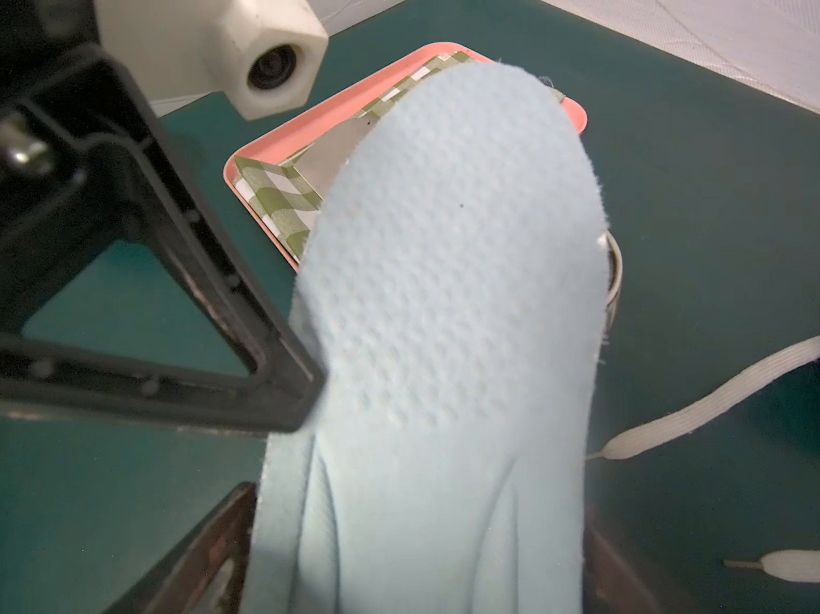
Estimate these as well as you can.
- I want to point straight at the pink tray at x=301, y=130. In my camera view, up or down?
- up
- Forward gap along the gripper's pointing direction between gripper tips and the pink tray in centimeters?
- approximately 36.5 cm
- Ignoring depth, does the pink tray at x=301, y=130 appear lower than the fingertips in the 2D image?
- no
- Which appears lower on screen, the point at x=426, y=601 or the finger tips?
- the point at x=426, y=601
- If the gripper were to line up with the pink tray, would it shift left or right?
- left
